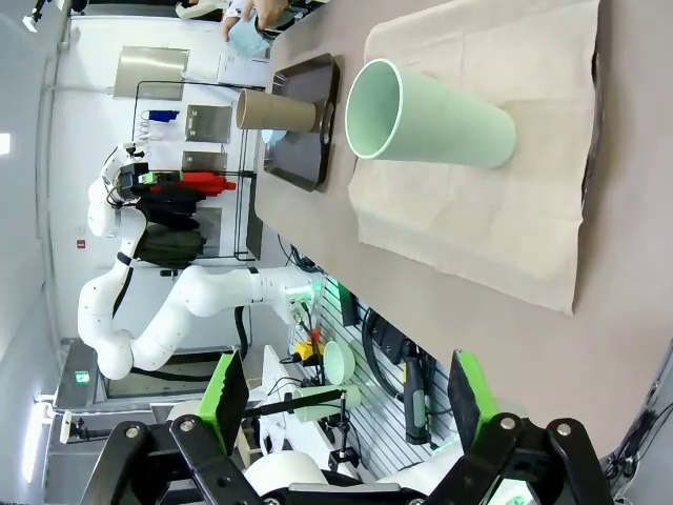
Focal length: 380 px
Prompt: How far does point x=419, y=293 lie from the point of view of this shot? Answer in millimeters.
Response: Relative to the camera, point x=419, y=293 sits at a depth of 512 millimeters.

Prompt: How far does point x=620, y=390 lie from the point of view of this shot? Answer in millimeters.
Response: Relative to the camera, point x=620, y=390 sits at a depth of 257 millimeters.

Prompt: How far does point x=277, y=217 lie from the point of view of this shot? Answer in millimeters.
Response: Relative to the camera, point x=277, y=217 sits at a depth of 1011 millimeters.

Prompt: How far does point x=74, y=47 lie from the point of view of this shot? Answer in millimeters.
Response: Relative to the camera, point x=74, y=47 sits at a depth of 2998 millimeters.

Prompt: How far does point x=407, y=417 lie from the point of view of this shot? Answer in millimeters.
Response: Relative to the camera, point x=407, y=417 sits at a depth of 691 millimeters.

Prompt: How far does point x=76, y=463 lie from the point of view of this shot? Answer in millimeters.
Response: Relative to the camera, point x=76, y=463 sits at a depth of 2388 millimeters.

